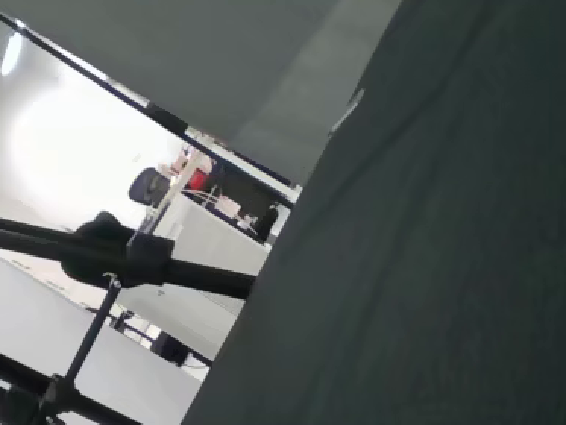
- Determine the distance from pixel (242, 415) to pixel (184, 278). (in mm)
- About 284 mm
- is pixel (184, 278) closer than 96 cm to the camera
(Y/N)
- Y
